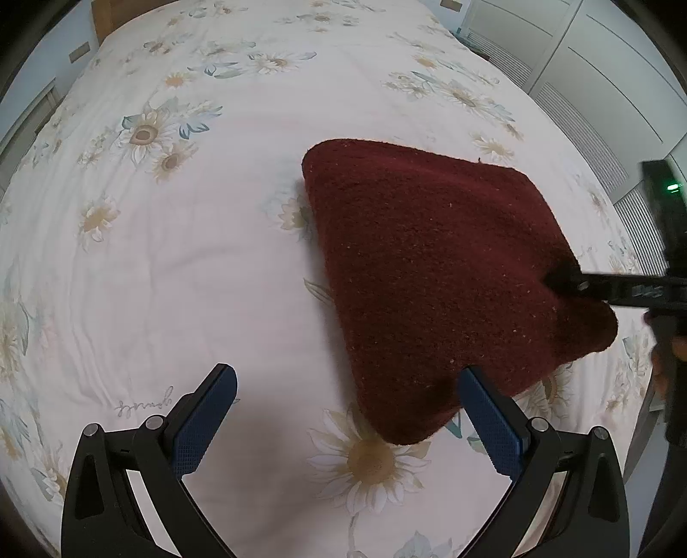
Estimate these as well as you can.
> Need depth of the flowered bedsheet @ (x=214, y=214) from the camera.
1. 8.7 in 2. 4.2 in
1
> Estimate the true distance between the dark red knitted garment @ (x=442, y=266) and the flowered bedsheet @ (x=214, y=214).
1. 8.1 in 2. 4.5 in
1
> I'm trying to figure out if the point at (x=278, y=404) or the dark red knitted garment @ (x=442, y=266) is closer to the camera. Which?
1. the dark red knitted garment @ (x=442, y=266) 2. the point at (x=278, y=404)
1
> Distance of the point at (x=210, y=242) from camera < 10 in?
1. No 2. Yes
2
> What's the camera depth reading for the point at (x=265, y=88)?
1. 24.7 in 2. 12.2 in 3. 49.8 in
2
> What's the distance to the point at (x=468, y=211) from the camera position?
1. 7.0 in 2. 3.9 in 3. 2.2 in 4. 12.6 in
1
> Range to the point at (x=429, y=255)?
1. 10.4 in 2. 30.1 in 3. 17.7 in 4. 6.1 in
4
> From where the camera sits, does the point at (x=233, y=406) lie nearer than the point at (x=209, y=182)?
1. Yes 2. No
1
